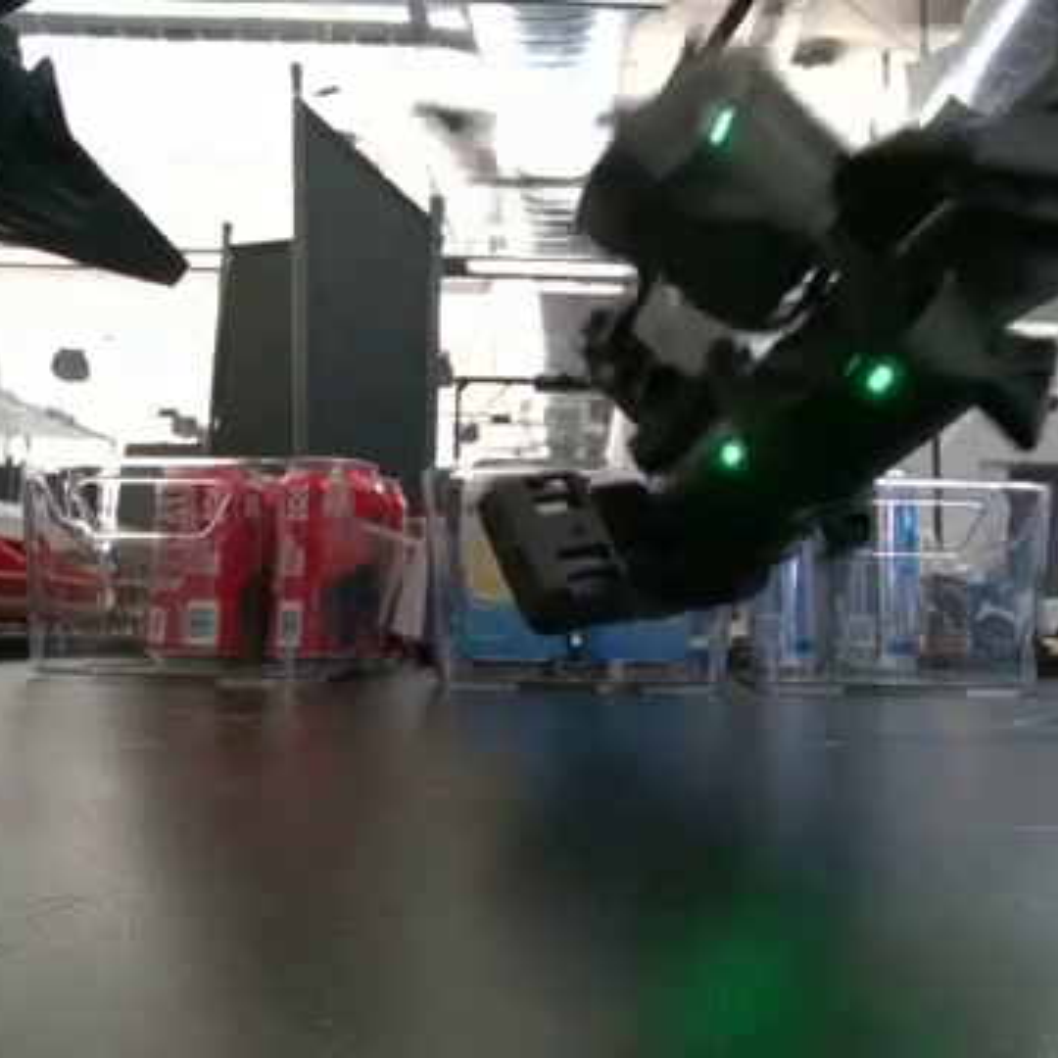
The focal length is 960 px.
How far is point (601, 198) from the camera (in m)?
0.300
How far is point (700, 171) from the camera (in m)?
0.281
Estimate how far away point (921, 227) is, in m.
0.320
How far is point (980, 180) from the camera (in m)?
0.280
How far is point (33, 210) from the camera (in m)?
0.324
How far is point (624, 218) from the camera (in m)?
0.300
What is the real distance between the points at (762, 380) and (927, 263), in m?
0.068
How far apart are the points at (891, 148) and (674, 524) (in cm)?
14.4
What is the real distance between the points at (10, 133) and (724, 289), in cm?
23.7
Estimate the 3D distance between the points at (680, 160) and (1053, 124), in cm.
11.2
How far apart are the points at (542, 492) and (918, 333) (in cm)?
12.8
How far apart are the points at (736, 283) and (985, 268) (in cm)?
8.0
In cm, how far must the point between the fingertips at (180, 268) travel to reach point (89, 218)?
3.6
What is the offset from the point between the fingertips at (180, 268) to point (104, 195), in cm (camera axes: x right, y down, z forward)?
-1.5, -1.8, -2.8
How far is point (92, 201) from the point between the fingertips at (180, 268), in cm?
3.8
